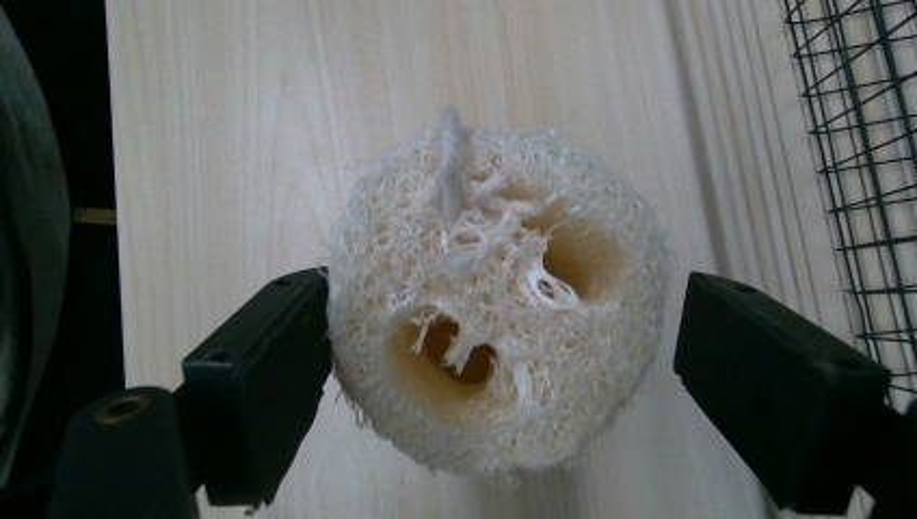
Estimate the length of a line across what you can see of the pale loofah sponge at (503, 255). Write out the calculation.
Actual size ≈ 5.8 cm
Endpoints: (453, 470), (531, 137)
Size in the image = sqrt((531 - 453)^2 + (470 - 137)^2) = 342 px
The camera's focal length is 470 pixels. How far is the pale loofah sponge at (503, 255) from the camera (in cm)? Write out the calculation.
Depth = focal length * actual size / size in the image = 470 * 5.8 / 342 = 8.0 cm
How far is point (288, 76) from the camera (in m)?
0.173
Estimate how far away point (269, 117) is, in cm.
17.2
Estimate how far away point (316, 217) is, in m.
0.167
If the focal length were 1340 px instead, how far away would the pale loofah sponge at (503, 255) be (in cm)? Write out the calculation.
Depth = focal length * actual size / size in the image = 1340 * 5.8 / 342 = 22.7 cm
